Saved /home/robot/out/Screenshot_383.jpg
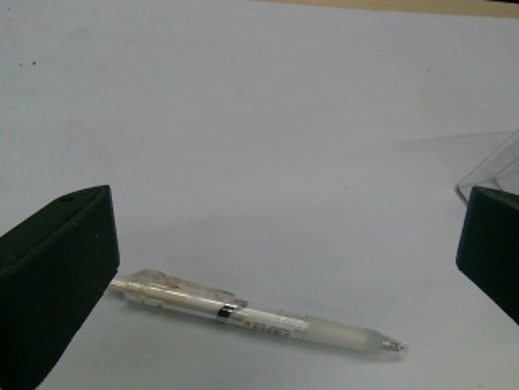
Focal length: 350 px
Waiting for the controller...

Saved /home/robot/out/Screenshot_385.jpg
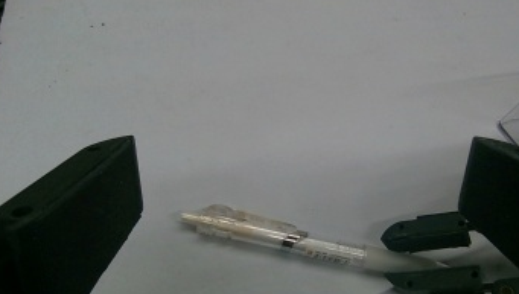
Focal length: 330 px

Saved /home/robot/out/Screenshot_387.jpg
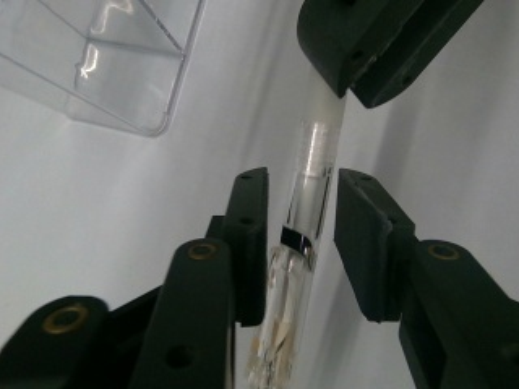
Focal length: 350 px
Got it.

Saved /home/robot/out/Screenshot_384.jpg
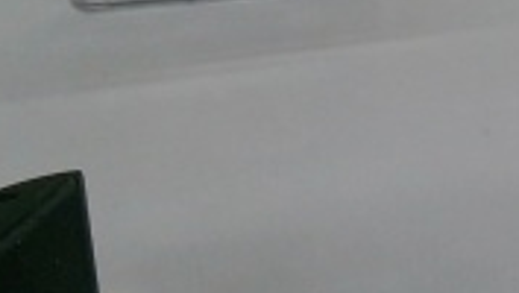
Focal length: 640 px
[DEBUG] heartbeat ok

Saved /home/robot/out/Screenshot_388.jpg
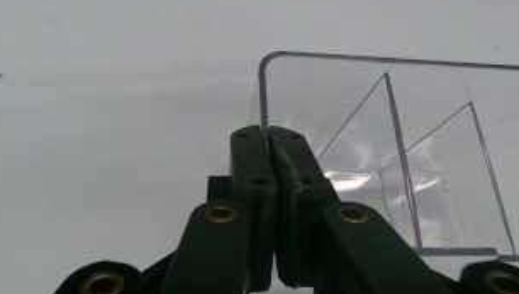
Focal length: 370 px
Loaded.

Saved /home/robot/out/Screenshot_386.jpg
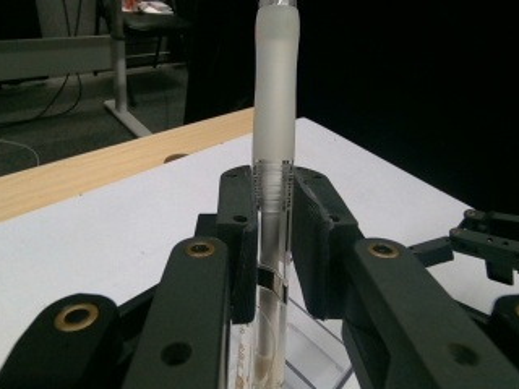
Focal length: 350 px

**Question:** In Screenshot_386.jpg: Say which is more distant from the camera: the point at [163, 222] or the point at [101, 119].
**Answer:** The point at [101, 119] is the more distant one.

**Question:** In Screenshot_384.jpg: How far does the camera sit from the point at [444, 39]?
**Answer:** The depth is 25.0 cm.

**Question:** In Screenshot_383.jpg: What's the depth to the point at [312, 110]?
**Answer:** Estimated at 27.6 cm.

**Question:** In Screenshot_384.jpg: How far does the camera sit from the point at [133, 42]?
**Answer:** Depth: 24.2 cm.

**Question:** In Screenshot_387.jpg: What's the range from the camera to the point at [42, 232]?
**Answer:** Roughly 18.3 cm from the viewpoint.

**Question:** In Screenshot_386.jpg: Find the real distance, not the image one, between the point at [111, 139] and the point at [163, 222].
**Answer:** roughly 138.0 cm

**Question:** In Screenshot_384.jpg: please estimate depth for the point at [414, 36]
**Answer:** 25.0 cm.

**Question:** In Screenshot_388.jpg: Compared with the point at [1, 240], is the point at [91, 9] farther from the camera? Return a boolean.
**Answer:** True

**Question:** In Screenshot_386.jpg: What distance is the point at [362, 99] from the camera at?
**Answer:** Around 88.5 cm.

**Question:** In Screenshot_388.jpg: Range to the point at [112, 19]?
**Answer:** I'd estimate 24.4 cm.

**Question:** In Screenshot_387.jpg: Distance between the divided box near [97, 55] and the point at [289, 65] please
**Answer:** Approximately 10.1 cm.

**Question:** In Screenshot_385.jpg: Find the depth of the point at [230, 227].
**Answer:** The depth is 17.2 cm.

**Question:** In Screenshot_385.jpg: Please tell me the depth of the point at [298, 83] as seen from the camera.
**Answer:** Around 24.5 cm.

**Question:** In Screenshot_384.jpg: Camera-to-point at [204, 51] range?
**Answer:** 24.1 cm.

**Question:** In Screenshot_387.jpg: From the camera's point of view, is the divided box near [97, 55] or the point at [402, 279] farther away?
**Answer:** The divided box near [97, 55] is further away.

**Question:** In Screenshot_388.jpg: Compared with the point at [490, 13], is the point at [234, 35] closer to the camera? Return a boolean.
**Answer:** True

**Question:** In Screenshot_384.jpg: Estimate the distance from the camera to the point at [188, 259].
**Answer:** 18.8 cm, roughly.

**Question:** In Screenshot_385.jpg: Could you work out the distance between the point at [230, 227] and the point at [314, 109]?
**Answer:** Around 10.6 cm.

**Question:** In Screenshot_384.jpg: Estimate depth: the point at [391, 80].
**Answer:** Depth: 23.5 cm.

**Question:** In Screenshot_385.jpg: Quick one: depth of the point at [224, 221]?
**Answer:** About 17.3 cm.

